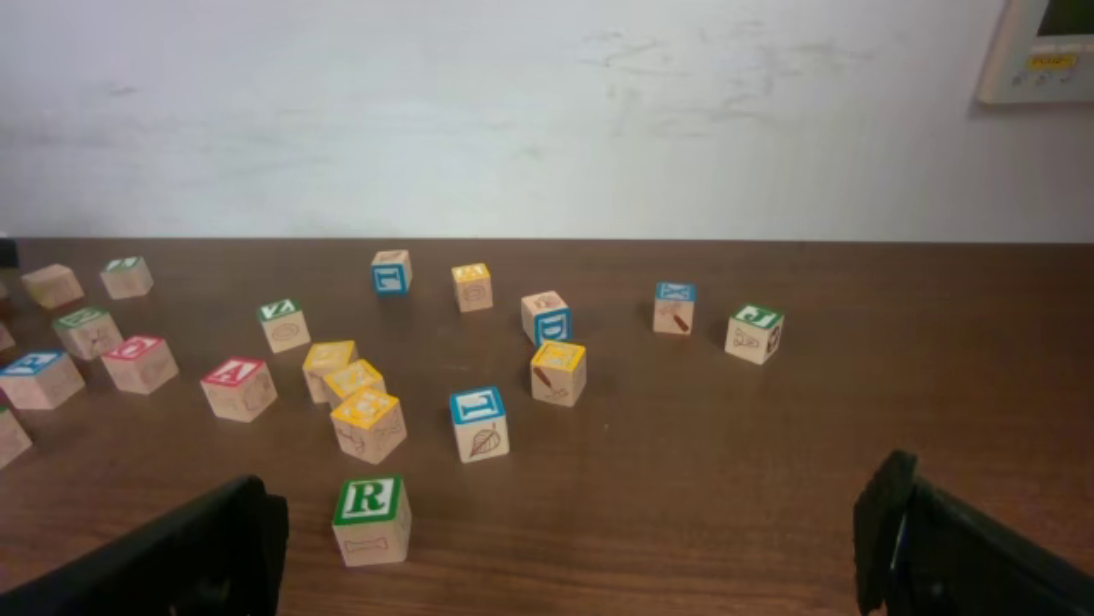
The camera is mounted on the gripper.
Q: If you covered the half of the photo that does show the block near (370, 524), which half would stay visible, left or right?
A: right
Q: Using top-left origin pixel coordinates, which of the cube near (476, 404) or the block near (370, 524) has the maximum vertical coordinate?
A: the block
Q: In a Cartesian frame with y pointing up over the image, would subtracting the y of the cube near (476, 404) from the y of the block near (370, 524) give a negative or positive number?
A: negative
